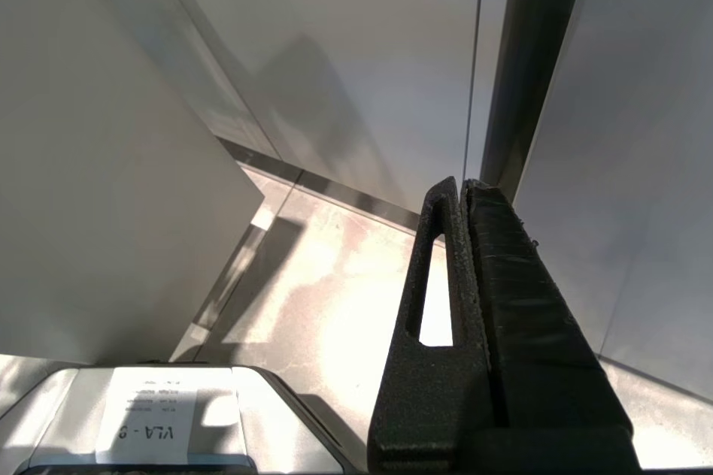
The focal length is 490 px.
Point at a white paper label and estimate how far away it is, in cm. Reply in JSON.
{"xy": [150, 397], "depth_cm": 54.0}
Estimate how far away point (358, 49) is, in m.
0.435
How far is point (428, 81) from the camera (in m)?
0.433
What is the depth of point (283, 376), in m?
0.795
